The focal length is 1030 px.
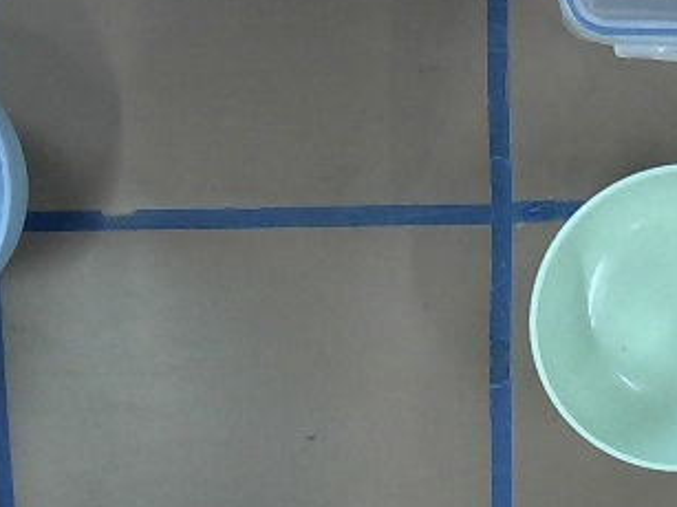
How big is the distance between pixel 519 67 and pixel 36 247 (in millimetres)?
246

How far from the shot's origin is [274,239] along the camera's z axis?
0.496m

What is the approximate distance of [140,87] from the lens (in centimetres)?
49.6

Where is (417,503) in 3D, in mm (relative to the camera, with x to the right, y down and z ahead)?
(39, 124, 503)

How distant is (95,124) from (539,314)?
227 millimetres

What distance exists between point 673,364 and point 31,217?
0.315 m

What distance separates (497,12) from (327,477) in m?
0.238

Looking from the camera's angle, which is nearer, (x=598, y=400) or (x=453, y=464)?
(x=598, y=400)

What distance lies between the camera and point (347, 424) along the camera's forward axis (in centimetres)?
50.2

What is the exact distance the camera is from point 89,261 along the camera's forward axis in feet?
1.662

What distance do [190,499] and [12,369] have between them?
0.107m

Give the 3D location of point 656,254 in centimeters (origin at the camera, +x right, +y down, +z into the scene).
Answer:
(15.0, 0.0, 47.3)

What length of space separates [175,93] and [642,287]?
239 millimetres

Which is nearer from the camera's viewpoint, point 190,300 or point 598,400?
point 598,400

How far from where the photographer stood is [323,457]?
0.505 m

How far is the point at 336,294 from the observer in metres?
0.496

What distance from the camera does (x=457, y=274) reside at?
1.606ft

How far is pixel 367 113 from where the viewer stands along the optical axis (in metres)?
0.486

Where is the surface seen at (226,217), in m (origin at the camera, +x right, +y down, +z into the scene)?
(-0.053, -0.017, 0.498)

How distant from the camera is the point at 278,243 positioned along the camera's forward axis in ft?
1.628
